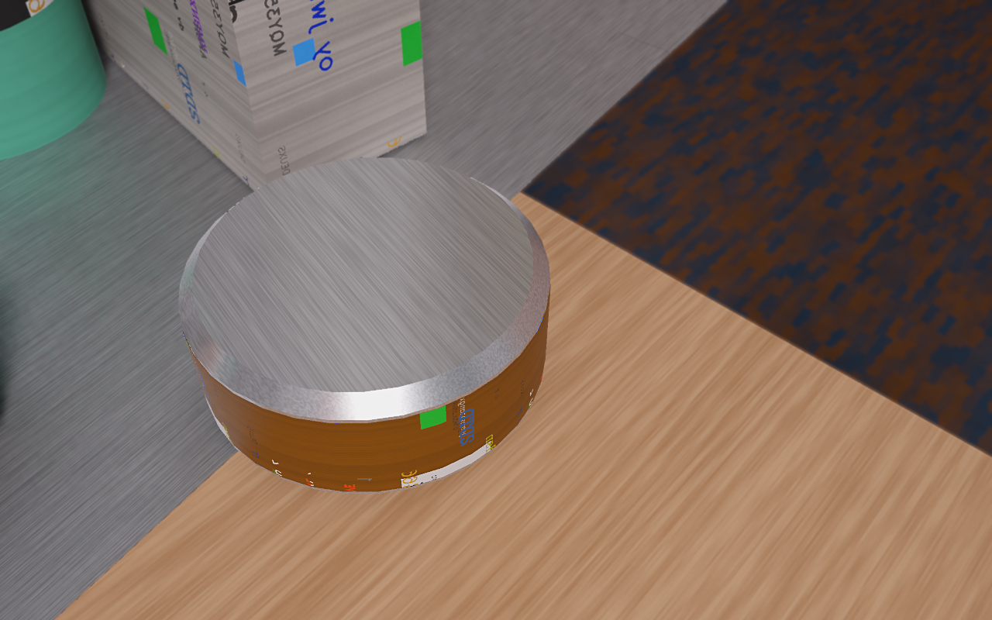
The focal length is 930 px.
1. Please work out how wide the can is. Use m.
0.080
